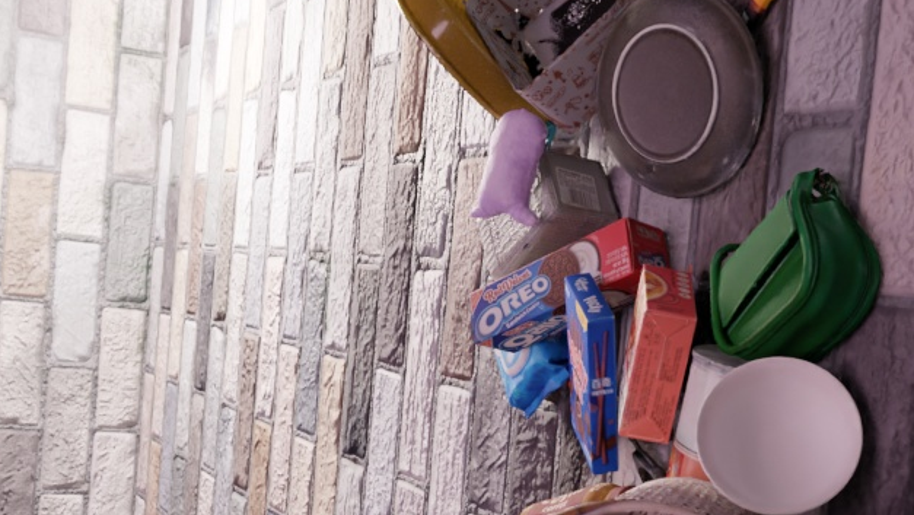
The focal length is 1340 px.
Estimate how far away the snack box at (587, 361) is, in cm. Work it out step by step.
Endpoints: (588, 273), (597, 475)
Real size ≈ 17.5 cm
Size in pixels = sqrt((597 - 588)^2 + (475 - 273)^2) = 202 px
Distance from the camera = focal length * real size / size in pixels = 1340 * 17.5 / 202 = 116.1 cm
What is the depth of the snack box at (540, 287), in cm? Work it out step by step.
Endpoints: (470, 335), (666, 236)
Real size ≈ 20.2 cm
Size in pixels = sqrt((666 - 470)^2 + (335 - 236)^2) = 220 px
Distance from the camera = focal length * real size / size in pixels = 1340 * 20.2 / 220 = 123.0 cm
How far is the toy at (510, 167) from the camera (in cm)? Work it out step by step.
Endpoints: (521, 108), (505, 214)
Real size ≈ 9.9 cm
Size in pixels = sqrt((521 - 505)^2 + (214 - 108)^2) = 107 px
Distance from the camera = focal length * real size / size in pixels = 1340 * 9.9 / 107 = 124.0 cm
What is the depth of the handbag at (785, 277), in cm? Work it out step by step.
Endpoints: (811, 169), (811, 361)
Real size ≈ 14.3 cm
Size in pixels = 361 - 169 = 192 px
Distance from the camera = focal length * real size / size in pixels = 1340 * 14.3 / 192 = 99.8 cm
